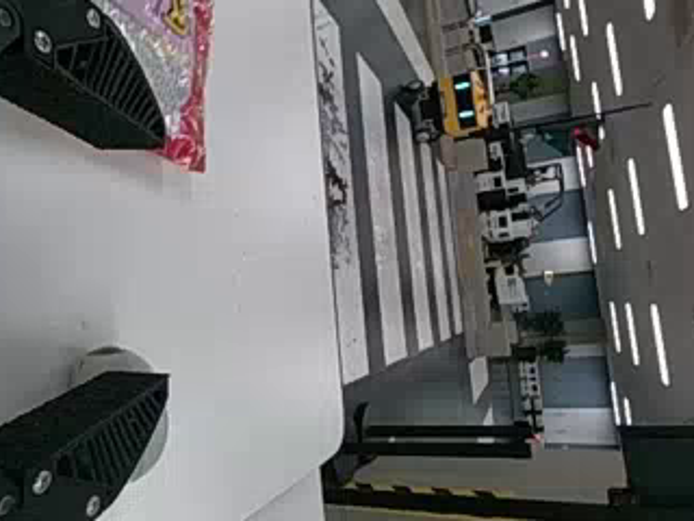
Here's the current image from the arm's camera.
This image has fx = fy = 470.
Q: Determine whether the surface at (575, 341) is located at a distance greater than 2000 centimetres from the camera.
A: nope
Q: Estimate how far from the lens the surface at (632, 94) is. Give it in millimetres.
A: Approximately 7208 millimetres.
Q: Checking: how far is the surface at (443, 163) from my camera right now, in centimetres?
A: I'd say 644.0 centimetres.
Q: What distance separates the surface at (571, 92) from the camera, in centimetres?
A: It's roughly 1364.3 centimetres from the lens.
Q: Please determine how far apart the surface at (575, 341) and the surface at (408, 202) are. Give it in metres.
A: It's about 11.916 metres.
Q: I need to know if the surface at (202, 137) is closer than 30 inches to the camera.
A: yep
